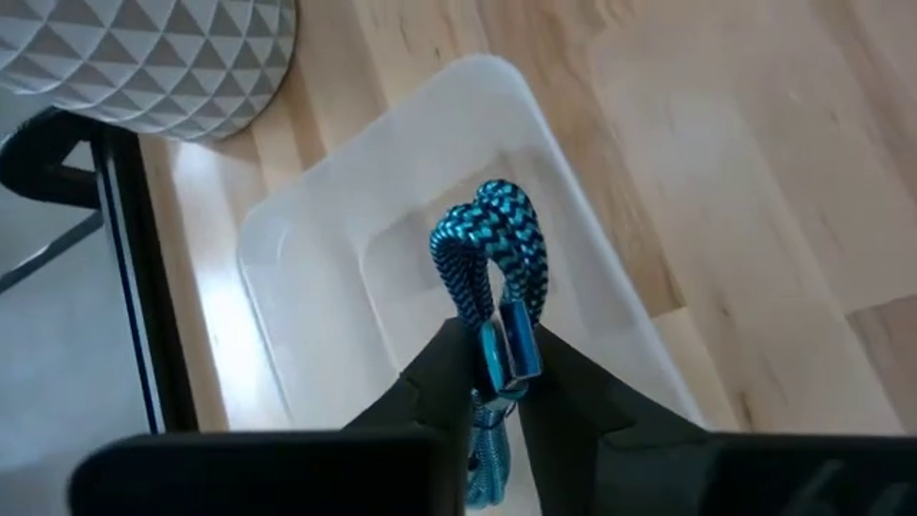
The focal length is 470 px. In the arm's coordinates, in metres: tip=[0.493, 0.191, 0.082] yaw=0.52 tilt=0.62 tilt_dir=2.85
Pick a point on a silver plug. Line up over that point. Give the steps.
Silver plug: at (510, 344)
Where the gripper would land: (582, 325)
Offset right in the picture ~ 0.010 m (measured parallel to the ground, though from here the point appears left of the landing spot)
Offset up in the picture ~ 0.001 m
Picture right, in the arm's axes = (cos(yaw), sin(yaw)) = (cos(0.52), sin(0.52)) = (0.868, 0.497)
Picture up, in the arm's axes = (-sin(yaw), cos(yaw)) = (-0.497, 0.868)
Move = offset right * picture right + offset up * picture up = 0.010 * (0.868, 0.497) + 0.001 * (-0.497, 0.868) = (0.008, 0.006) m
New position = tip + move = (0.493, 0.191) + (0.008, 0.006) = (0.501, 0.197) m
Distance to move = sqrt(0.008**2 + 0.006**2) = 0.010 m
Lined up already (within 0.02 m)? 0.010 < 0.02, so yes
